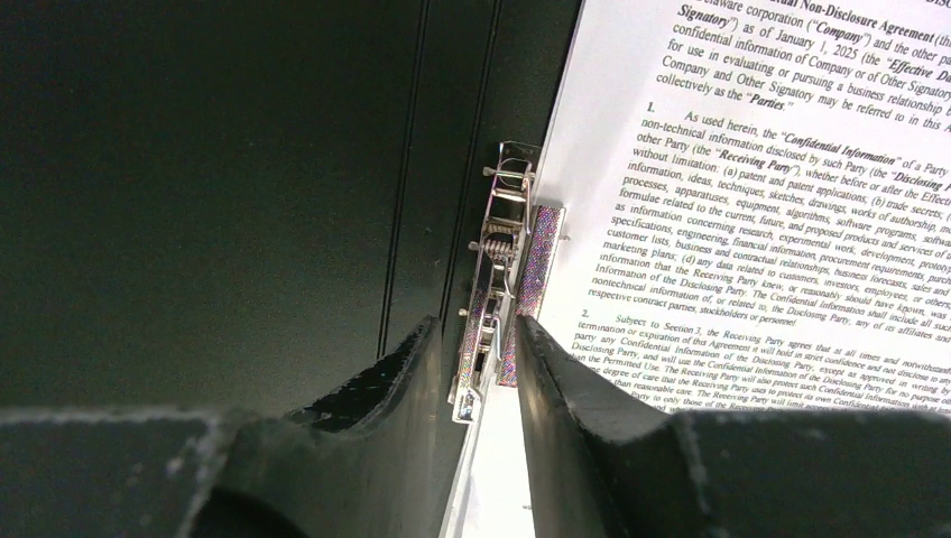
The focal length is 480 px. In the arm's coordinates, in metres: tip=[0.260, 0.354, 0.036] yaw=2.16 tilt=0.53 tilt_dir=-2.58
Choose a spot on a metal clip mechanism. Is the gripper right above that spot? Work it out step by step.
Metal clip mechanism: pixel (506, 230)
Where the gripper would land: (477, 300)
Gap right in the image: about 0.009 m
Gap up in the image: about 0.025 m
Image right, in the arm's axes = (cos(yaw), sin(yaw)) = (cos(2.16), sin(2.16)) = (-0.556, 0.831)
Image up, in the arm's axes = (-sin(yaw), cos(yaw)) = (-0.831, -0.556)
Move = gap right * image right + gap up * image up = 0.009 * (-0.556, 0.831) + 0.025 * (-0.831, -0.556) = (-0.026, -0.006) m
Target = tip + move = (0.260, 0.354) + (-0.026, -0.006) = (0.234, 0.348) m
Distance to move = sqrt((-0.026)^2 + (-0.006)^2) = 0.027 m
Lined up (within 0.02 m)? 0.027 >= 0.02, so no
